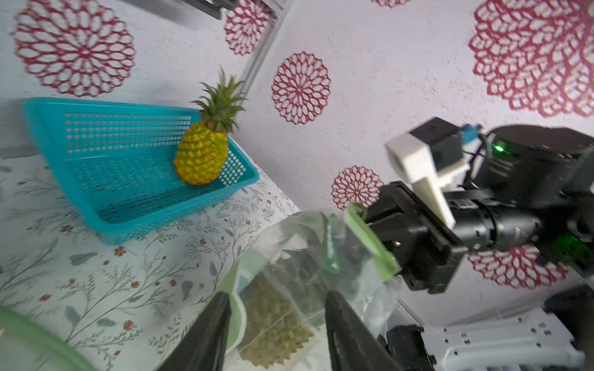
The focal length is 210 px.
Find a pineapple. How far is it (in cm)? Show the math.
Position in the image: (203, 148)
Opposite edges: (189, 183), (227, 83)
Apparent size = √((227 - 189)² + (183 - 83)²) = 107 px
Actual size ≈ 23.4 cm
Depth = focal length × actual size / apparent size = 210 × 23.4 / 107 = 45.9 cm
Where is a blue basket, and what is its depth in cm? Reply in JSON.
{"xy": [108, 146], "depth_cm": 43.6}
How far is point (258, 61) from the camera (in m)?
0.695
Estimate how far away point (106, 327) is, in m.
0.278
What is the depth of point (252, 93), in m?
0.781
